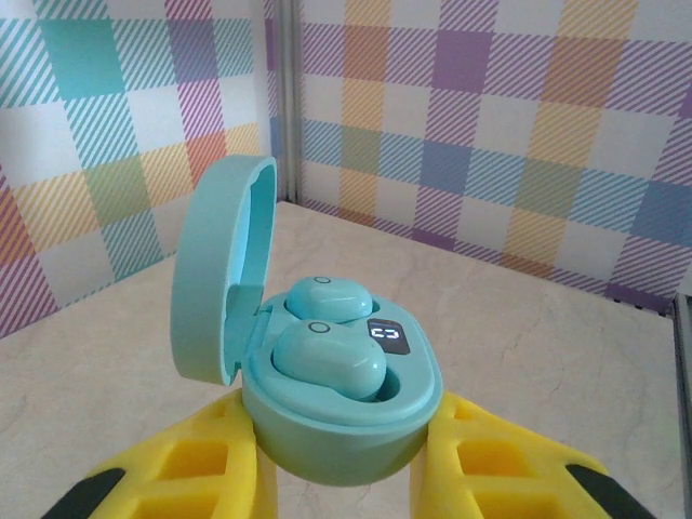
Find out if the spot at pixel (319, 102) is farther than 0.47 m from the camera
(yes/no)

Yes.

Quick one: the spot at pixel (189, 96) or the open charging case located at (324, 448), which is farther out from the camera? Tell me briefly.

The spot at pixel (189, 96) is further away.

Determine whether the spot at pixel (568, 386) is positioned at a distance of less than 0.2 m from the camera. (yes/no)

No.

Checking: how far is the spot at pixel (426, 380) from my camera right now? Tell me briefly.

Estimated at 0.078 m.

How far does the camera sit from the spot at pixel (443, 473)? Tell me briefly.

0.061 m or so.

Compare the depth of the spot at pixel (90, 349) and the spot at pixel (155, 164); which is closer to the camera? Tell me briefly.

That's the spot at pixel (90, 349).

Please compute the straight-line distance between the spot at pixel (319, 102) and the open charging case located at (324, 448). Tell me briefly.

About 0.853 m apart.

